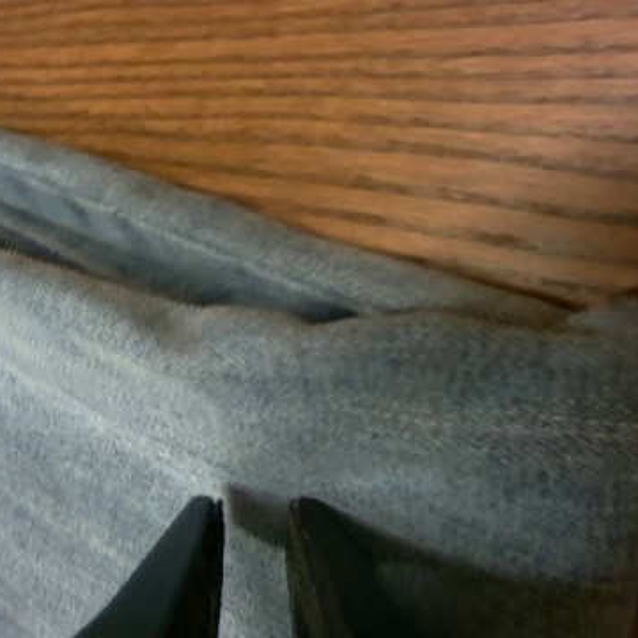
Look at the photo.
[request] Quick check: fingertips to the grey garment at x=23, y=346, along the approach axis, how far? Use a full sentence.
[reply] Projected onto the approach axis, the distance from the fingertips to the grey garment at x=23, y=346 comes to 38 millimeters.
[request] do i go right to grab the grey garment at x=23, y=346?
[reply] No
